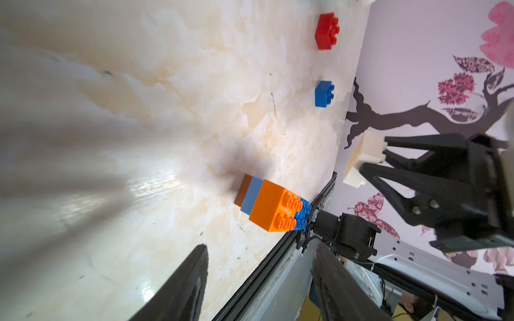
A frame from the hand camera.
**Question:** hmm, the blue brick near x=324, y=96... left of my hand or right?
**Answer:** right

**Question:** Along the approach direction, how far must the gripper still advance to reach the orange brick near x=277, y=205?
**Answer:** about 3.6 centimetres

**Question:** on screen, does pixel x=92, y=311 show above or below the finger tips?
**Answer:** below

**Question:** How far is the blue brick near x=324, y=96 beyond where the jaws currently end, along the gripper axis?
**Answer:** about 24.6 centimetres

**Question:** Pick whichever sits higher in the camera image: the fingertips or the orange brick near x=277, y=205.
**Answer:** the orange brick near x=277, y=205

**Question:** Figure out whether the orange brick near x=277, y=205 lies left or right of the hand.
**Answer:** right

